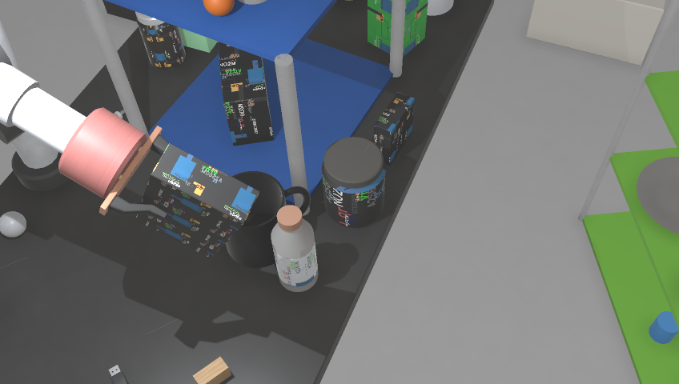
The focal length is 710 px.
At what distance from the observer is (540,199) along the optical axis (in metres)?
2.080

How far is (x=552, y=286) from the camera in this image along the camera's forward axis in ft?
6.274

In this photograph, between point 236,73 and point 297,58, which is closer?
point 236,73

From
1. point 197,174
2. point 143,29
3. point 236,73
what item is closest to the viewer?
point 197,174

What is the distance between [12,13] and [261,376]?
7.490 ft

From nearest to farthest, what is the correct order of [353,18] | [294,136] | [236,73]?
[294,136]
[236,73]
[353,18]

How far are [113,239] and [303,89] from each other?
0.383 meters

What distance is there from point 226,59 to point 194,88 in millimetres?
125

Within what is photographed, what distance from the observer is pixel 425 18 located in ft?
3.908

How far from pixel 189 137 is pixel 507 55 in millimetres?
1608

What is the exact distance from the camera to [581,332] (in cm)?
183.1

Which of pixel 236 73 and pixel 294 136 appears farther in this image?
pixel 236 73

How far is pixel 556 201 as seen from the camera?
2.075 metres

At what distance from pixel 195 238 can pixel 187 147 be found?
38.0 centimetres

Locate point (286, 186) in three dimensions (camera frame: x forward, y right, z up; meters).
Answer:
(1.041, -0.078, 0.009)

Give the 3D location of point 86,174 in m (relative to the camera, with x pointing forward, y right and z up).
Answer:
(0.665, -0.238, 0.017)

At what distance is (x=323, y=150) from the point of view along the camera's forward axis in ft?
3.541

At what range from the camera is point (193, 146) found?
1091 millimetres

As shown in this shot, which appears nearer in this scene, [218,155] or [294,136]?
[294,136]

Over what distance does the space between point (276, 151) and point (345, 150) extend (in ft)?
0.543

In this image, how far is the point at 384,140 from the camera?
3.363ft

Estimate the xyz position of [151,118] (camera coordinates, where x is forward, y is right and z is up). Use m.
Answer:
(1.140, -0.302, 0.119)

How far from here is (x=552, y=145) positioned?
2199 mm
